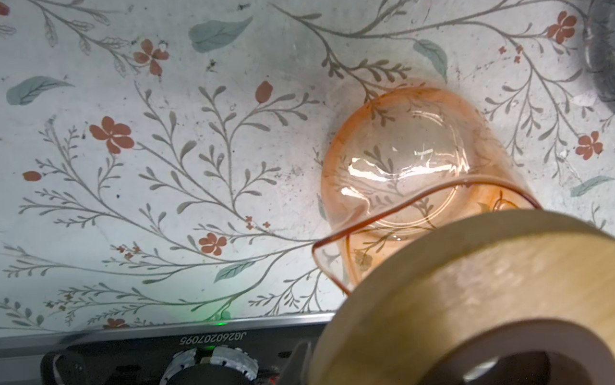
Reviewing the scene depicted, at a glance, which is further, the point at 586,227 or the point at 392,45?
the point at 392,45

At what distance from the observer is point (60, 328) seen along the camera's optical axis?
255 mm

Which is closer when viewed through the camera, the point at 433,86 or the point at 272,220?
the point at 433,86

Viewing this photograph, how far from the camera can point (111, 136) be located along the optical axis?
193mm

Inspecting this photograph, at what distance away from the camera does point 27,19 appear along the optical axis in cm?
17.1

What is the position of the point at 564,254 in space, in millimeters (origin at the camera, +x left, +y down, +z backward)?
(-53, 12, -58)

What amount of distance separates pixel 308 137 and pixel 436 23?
0.089 metres

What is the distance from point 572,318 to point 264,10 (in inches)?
6.49

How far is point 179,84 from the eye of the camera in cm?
17.9

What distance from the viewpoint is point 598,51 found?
133mm

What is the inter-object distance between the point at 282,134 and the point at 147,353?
0.180 m

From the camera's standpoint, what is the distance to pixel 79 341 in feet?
0.853

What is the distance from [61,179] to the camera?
0.206 metres

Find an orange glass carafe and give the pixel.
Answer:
[406, 157]

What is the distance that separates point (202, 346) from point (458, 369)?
0.736 feet

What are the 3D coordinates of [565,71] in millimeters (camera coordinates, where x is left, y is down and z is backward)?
(-147, -65, -158)

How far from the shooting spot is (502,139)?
0.178 metres

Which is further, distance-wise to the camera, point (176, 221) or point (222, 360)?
point (222, 360)

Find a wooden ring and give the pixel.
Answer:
[504,286]
